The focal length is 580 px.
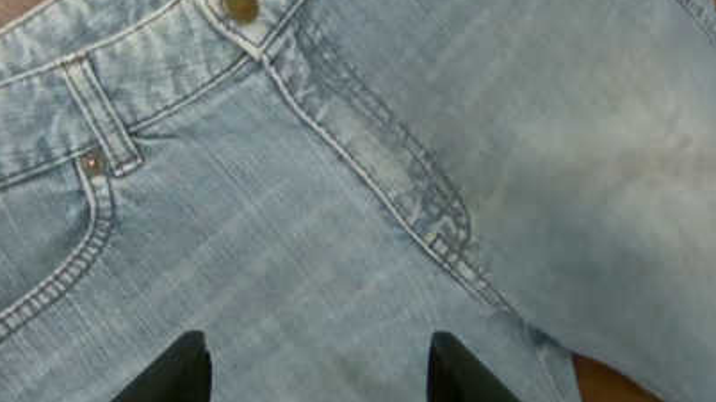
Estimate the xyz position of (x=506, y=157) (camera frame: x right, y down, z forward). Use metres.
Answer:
(0.081, -0.024, 0.320)

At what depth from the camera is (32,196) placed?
0.234 m

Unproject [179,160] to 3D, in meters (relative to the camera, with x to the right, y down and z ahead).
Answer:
(-0.081, -0.018, 0.255)

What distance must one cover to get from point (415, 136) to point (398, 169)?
0.065 ft

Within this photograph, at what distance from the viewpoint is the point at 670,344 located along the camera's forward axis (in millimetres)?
384

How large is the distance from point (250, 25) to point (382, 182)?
0.329ft

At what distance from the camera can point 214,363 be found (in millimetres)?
274

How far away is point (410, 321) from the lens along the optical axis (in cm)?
31.0

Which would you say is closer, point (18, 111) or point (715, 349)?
point (18, 111)

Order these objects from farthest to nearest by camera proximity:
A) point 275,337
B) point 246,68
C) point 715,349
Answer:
point 715,349 > point 275,337 > point 246,68

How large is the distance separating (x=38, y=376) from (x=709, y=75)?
1.349ft

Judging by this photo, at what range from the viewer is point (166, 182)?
0.834ft

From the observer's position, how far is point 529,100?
322mm

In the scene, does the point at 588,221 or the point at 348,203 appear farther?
the point at 588,221

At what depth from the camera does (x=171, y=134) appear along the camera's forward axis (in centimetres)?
25.2

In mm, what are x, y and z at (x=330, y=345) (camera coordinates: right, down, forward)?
(-14, 72, 294)

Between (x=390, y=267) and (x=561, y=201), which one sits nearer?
(x=390, y=267)

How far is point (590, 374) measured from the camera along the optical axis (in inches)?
14.25

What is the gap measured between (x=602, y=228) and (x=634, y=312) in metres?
0.060

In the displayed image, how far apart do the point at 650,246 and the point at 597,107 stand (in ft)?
0.314

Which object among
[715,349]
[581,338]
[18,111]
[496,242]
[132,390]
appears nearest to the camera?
[132,390]

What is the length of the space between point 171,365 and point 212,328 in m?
0.200

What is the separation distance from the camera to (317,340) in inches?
11.47
